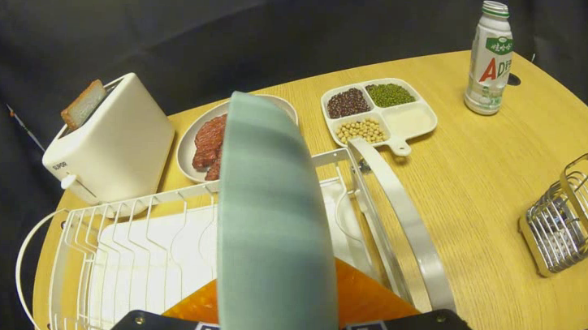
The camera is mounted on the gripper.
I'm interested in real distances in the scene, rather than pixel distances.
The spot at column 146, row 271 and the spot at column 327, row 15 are 26.0 inches apart.
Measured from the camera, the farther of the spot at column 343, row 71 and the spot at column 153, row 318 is the spot at column 343, row 71.
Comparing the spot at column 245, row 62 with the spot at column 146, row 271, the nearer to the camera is the spot at column 146, row 271.
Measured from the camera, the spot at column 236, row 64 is 22.7 inches away.
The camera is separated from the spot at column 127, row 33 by 17.9 inches.
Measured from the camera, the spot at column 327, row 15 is 20.6 inches away.
